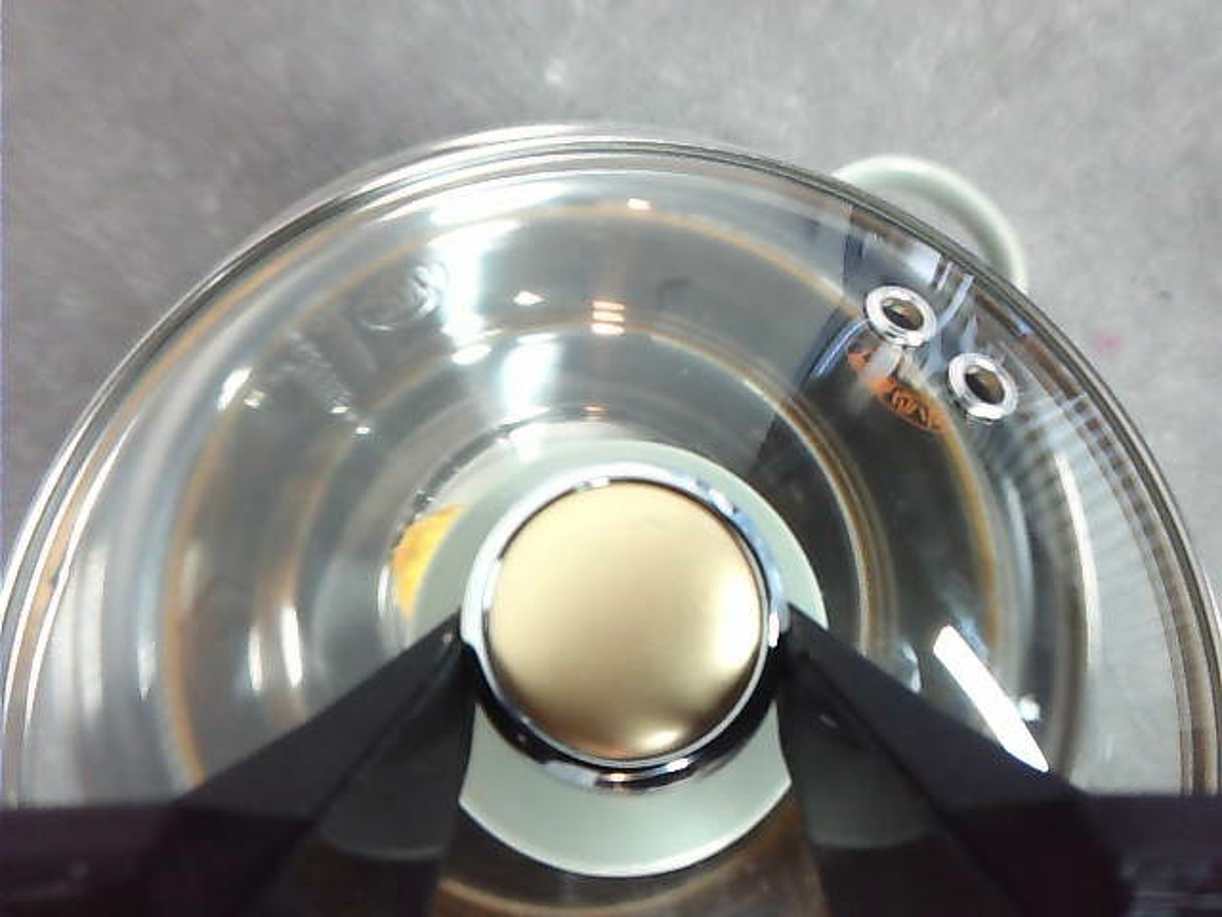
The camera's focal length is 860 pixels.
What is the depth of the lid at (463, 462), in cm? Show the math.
Real size ≈ 19.2 cm
Edges: (54, 467), (1148, 456)
Apparent size = √((1148 − 54)² + (467 − 456)²) = 1094 px
Depth = focal length × real size / apparent size = 860 × 19.2 / 1094 = 15.1 cm
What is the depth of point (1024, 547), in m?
0.171
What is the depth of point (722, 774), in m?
0.121
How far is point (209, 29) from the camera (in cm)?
37.5
